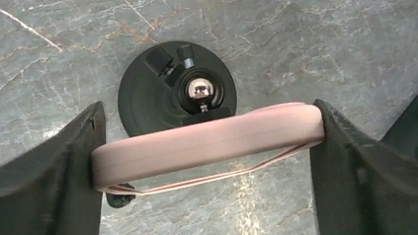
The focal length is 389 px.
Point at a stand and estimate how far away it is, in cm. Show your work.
Location: (149, 108)
Endpoints: (118, 96), (229, 72)
Apparent span = √((229 - 118)² + (96 - 72)²) = 114 px
Physical span ≈ 10.8 cm
Depth = focal length · physical span / apparent span = 389 · 10.8 / 114 = 36.9 cm
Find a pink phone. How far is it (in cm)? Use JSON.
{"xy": [223, 136], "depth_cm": 11.4}
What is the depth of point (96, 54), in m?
0.369
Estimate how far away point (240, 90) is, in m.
0.388
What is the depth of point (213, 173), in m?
0.373
